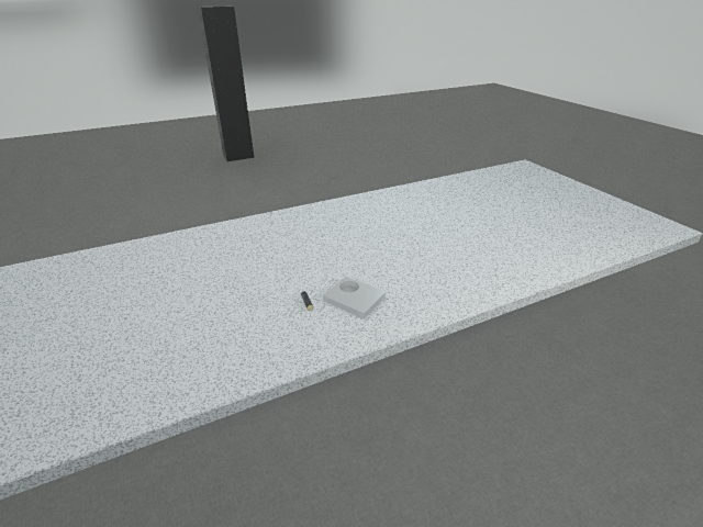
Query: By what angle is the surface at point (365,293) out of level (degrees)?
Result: ~1 deg
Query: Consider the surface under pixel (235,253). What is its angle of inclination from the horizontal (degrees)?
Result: ~0 deg
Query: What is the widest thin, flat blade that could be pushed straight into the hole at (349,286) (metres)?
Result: ~0.04 metres
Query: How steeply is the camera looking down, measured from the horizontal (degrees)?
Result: ~33 deg
